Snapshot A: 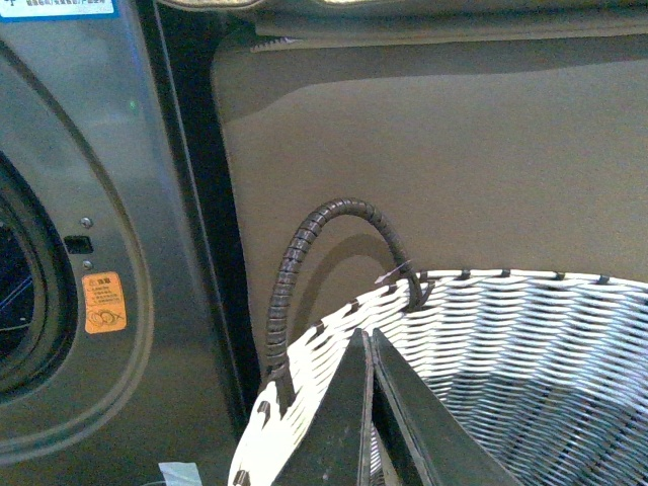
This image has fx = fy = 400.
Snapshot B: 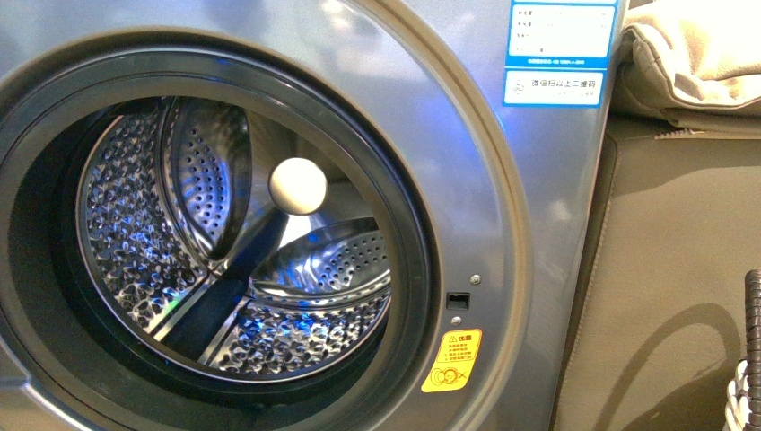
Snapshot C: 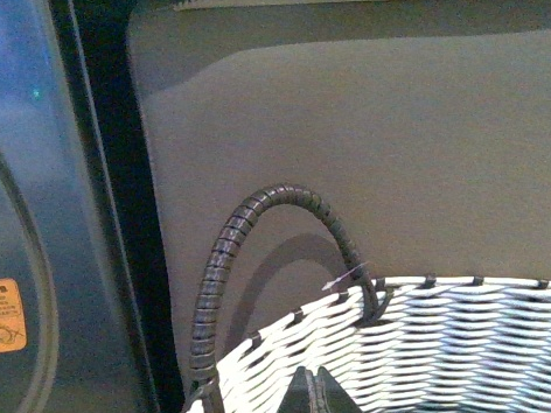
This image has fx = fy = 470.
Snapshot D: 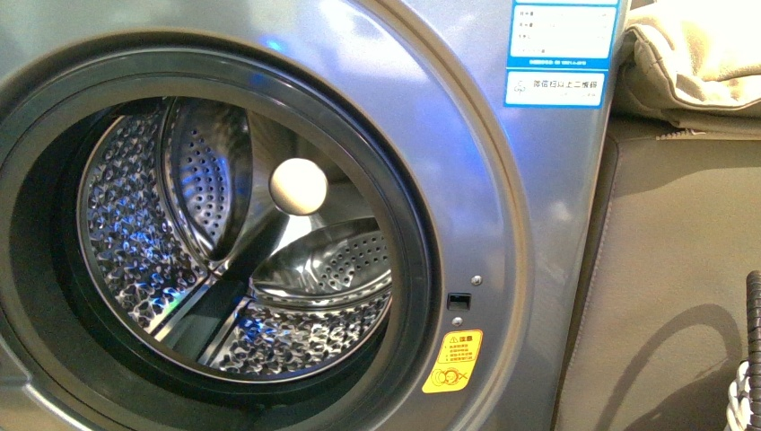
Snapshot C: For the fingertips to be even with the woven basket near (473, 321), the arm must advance 19 cm.
